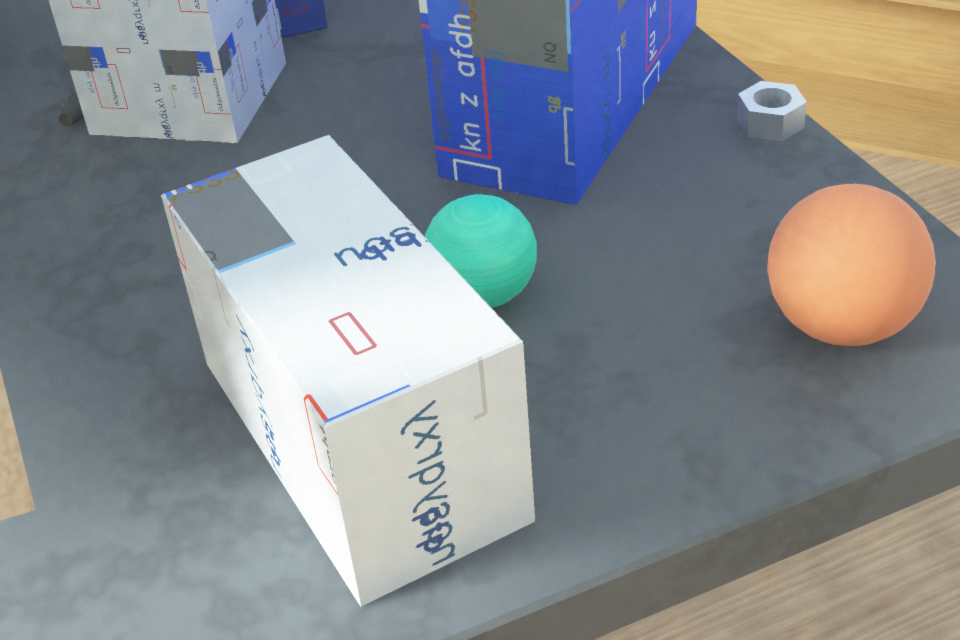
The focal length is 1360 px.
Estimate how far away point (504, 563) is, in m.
0.423
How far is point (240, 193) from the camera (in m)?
0.449
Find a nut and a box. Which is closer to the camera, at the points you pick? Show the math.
Nut: at (771, 111), depth ~ 58.2 cm
Box: at (357, 363), depth ~ 38.1 cm
Comparison: 38.1 < 58.2
Closer: box
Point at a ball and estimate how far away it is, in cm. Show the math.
Position in the image: (486, 245)
Edges: (451, 202), (527, 282)
Size in pixels = sqrt((527 - 451)**2 + (282 - 202)**2) = 110 px
Actual size ~ 4.0 cm
Depth = focal length * actual size / size in pixels = 1360 * 4.0 / 110 = 49.5 cm
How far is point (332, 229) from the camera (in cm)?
43.0
